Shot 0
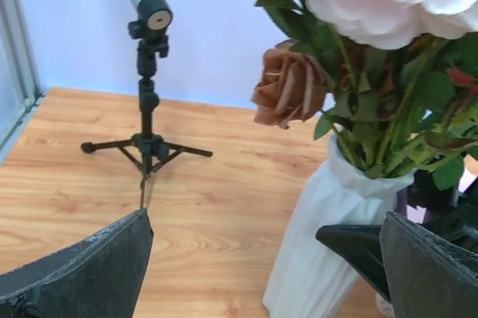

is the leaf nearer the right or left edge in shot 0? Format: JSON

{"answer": "right"}

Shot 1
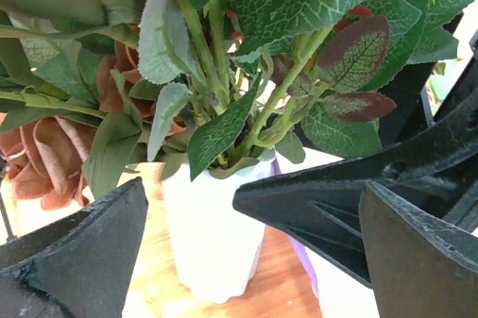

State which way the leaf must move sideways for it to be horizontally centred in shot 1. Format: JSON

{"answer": "left"}

